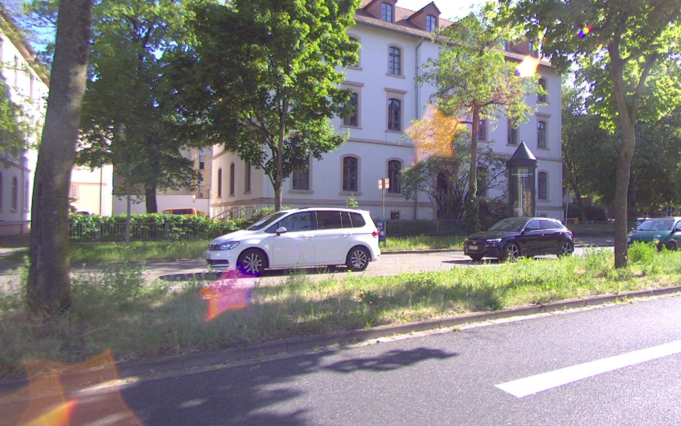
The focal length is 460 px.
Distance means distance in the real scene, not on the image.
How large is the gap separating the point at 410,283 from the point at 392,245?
12423 millimetres

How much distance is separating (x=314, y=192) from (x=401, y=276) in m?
21.2

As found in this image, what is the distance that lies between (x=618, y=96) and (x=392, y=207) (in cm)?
2262

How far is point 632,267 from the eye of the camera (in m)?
9.54

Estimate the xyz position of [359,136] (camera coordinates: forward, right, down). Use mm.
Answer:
(30406, 1293, -4888)

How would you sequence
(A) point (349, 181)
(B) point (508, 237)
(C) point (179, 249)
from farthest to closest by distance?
(A) point (349, 181), (C) point (179, 249), (B) point (508, 237)

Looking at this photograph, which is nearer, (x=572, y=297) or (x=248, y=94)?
(x=572, y=297)

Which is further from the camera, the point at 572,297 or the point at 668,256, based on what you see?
the point at 668,256

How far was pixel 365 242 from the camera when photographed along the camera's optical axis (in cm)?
1226

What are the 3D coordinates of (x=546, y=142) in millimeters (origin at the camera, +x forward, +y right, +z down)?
(38877, 17675, -5804)

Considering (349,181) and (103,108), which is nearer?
(103,108)

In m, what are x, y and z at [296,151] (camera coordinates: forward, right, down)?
(19.52, -1.83, -2.49)

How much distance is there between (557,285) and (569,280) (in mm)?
677

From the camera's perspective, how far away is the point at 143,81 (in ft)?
48.9

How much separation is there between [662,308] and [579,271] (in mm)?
2833

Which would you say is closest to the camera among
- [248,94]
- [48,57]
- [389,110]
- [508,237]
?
[48,57]

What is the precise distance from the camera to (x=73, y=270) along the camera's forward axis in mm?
5010

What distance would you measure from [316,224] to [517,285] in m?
5.38

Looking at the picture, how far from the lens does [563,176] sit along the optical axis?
42317 mm

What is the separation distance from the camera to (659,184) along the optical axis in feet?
136

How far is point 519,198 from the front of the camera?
24587 mm

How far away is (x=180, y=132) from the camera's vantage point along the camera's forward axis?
60.1 feet

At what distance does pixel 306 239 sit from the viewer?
1130cm
